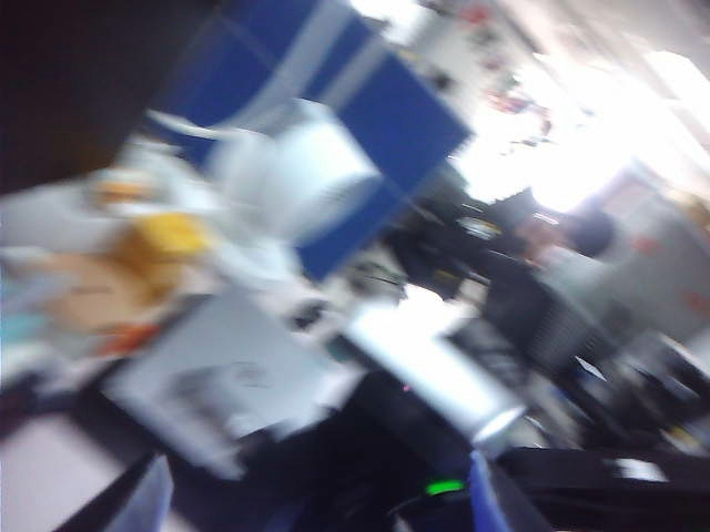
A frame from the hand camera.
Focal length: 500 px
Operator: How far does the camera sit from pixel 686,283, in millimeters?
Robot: Approximately 3859 millimeters.
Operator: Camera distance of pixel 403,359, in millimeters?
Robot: Approximately 175 millimeters.
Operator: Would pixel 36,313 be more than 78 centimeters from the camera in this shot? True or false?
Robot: False.
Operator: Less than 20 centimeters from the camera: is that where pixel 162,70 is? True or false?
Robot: False.
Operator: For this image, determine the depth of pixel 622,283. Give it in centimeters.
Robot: Approximately 394.0 centimeters.
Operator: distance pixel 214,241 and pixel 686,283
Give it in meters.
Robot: Approximately 4.077 meters.
